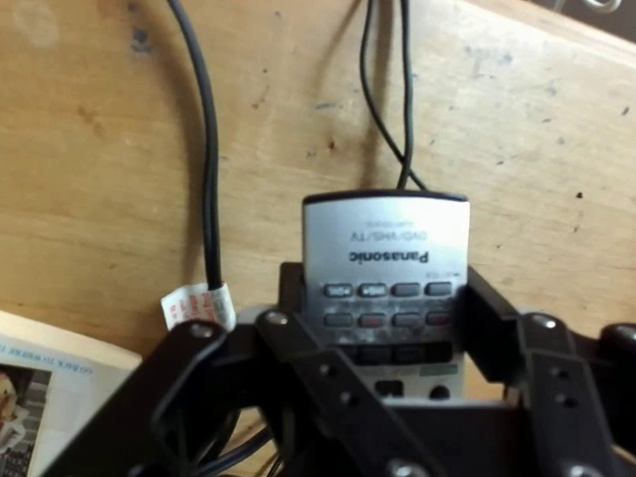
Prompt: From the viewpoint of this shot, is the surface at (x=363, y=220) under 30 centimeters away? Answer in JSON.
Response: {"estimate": true}

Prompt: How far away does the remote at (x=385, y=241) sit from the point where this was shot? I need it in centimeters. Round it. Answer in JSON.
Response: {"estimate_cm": 15}

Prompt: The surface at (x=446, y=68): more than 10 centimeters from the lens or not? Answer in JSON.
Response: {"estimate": true}

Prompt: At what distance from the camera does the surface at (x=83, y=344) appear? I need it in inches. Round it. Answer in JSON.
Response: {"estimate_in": 8}

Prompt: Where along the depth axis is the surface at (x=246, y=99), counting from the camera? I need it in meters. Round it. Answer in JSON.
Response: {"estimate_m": 0.21}

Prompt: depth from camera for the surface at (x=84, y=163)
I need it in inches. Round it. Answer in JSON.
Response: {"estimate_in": 8}

